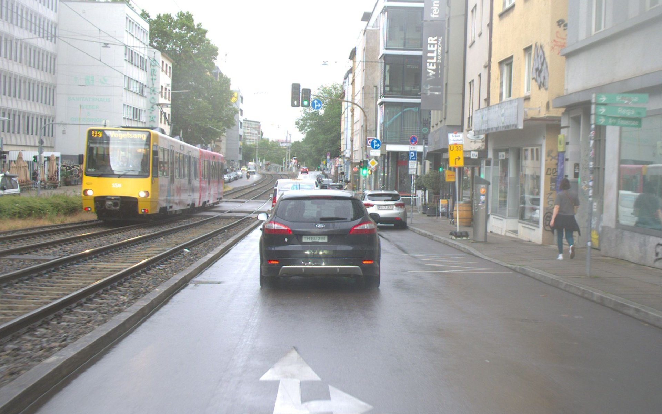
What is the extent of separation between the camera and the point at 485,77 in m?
46.1

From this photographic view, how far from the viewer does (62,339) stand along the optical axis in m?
11.8

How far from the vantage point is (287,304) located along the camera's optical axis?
1571cm

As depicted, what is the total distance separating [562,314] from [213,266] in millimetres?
8375

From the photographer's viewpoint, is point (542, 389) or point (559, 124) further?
point (559, 124)

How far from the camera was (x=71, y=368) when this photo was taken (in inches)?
366

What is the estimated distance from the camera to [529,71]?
114 ft

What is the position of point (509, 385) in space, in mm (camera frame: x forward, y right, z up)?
(9383, 1430, -1439)

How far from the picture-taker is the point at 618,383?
972 cm

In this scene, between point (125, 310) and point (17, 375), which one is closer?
point (17, 375)

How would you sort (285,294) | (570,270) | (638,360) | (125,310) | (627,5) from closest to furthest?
(638,360) → (125,310) → (285,294) → (570,270) → (627,5)

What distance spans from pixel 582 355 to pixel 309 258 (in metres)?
5.76

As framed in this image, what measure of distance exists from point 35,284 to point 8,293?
4.28 feet

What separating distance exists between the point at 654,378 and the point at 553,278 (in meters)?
9.42

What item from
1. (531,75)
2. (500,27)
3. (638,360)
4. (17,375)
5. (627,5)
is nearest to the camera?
(17,375)

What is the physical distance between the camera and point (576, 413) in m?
8.34

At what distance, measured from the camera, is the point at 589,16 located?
27.2 m

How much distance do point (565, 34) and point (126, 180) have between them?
18.4 meters

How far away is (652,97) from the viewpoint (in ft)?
60.7

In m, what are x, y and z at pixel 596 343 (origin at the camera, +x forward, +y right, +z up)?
(12.13, 2.75, -1.43)

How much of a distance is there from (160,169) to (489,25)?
13.6m

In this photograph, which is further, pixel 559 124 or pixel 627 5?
pixel 559 124

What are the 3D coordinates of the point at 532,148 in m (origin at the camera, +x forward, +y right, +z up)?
(33.82, 5.83, 1.56)
